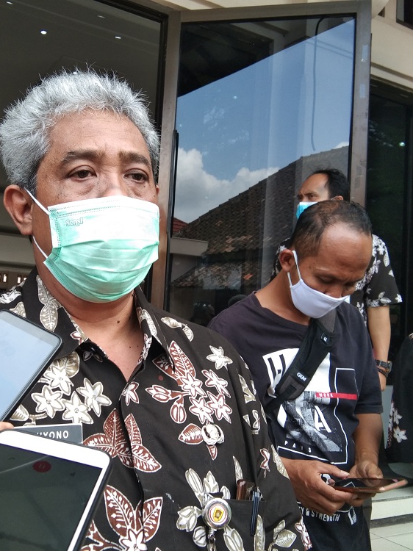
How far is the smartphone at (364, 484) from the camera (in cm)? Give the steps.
Edge pixels: (333, 482), (405, 482)
Actual size across the line of sight ≈ 14.7 cm
Size in the image = 405 − 333 = 72 px
Focal length ≈ 660 px
Distance = focal length × actual size ÷ size in the image = 660 × 14.7 ÷ 72 = 134.8 cm
